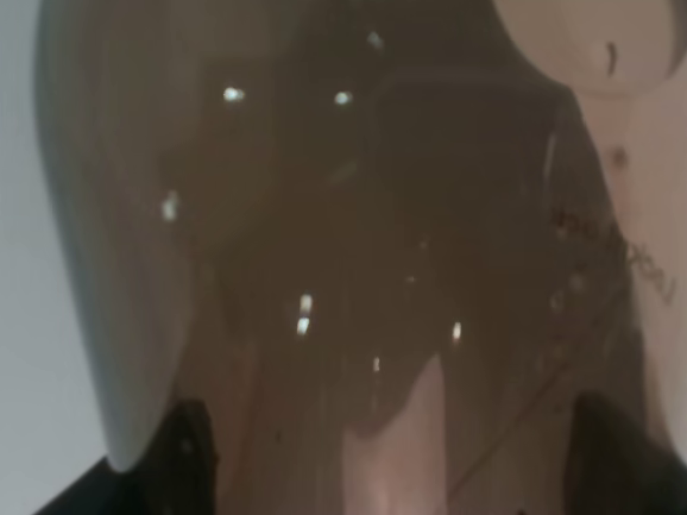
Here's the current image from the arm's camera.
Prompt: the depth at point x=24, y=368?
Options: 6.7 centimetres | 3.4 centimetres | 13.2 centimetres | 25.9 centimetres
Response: 25.9 centimetres

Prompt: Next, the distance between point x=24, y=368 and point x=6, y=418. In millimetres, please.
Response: 19 millimetres

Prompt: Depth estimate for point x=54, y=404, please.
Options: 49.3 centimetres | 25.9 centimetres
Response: 25.9 centimetres

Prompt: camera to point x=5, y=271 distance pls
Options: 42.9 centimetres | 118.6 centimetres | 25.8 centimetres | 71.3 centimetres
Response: 25.8 centimetres

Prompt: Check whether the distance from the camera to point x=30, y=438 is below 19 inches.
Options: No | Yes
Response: Yes

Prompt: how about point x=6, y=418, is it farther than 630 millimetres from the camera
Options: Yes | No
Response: No

